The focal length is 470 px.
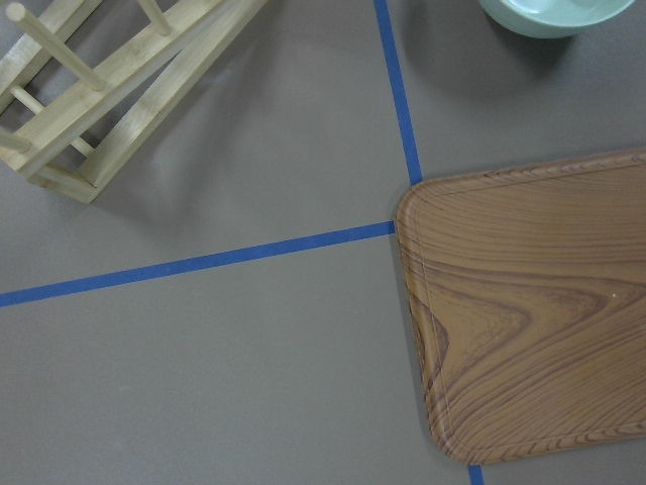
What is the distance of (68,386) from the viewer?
1.155ft

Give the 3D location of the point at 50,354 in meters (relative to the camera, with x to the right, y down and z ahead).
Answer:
(-0.206, 0.082, 0.353)

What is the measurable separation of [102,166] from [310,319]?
0.629 feet

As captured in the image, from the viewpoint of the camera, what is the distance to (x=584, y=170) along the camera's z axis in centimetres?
35.1

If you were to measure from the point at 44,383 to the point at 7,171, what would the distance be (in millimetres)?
165

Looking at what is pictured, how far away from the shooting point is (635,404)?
0.34 meters

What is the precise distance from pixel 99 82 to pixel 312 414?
26.5 centimetres

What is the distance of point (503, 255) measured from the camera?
347mm

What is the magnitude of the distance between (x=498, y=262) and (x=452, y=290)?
0.130 ft

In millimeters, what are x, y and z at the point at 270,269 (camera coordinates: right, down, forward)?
(-41, 18, 359)

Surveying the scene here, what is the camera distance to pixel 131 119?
349 millimetres

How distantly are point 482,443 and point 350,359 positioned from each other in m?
0.11

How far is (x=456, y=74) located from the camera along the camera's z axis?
37.0cm

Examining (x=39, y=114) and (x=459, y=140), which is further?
(x=459, y=140)

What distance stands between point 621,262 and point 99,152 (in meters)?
0.39

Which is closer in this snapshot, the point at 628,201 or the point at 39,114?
the point at 39,114

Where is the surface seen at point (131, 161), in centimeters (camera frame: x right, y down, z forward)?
(-14.8, -6.5, 36.3)

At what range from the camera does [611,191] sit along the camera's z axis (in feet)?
1.15

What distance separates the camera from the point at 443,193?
350 millimetres

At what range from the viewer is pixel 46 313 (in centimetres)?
35.5

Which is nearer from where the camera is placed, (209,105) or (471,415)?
(471,415)
